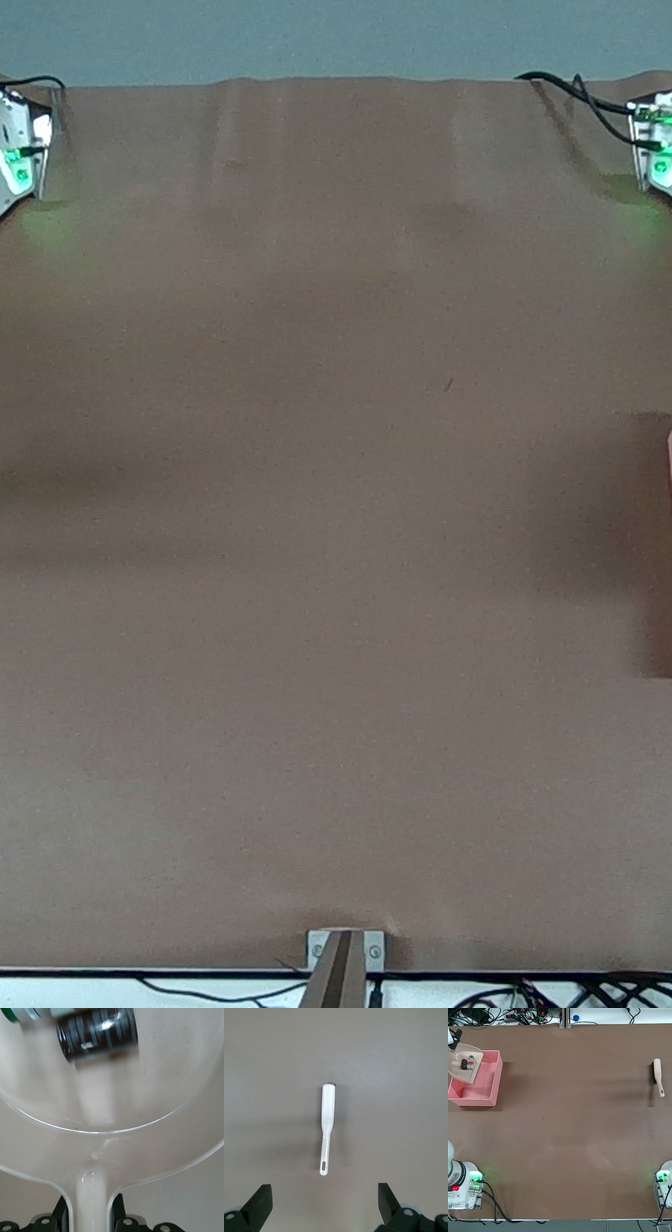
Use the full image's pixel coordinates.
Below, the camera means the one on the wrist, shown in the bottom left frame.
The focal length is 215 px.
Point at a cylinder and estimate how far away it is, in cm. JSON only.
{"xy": [98, 1031], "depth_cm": 15.4}
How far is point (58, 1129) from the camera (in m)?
0.181
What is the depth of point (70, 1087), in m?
0.174
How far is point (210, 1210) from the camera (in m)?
0.490
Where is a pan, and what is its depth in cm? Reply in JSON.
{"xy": [92, 1103], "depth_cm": 17.6}
